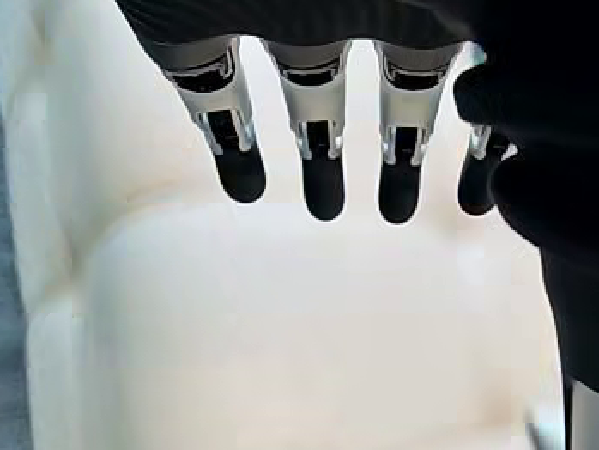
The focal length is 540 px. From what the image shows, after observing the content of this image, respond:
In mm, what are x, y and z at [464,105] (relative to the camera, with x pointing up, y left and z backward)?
(14, -19, -64)

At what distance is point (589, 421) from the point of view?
0.060 m

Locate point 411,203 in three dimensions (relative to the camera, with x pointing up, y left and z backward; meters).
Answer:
(0.008, -0.042, -0.199)

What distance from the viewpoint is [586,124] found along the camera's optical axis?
49mm

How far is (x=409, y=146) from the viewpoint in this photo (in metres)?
0.172

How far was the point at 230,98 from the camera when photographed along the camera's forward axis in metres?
0.153

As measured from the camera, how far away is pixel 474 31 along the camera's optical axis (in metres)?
0.060

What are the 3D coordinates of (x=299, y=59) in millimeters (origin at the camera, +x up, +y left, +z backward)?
(39, -1, -139)

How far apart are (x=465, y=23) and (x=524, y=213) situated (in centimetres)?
2.1

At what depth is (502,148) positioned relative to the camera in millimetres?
150

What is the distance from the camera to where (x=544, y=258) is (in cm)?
6.3

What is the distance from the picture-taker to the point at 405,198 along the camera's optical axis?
196 millimetres

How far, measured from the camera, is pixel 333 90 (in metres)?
0.160
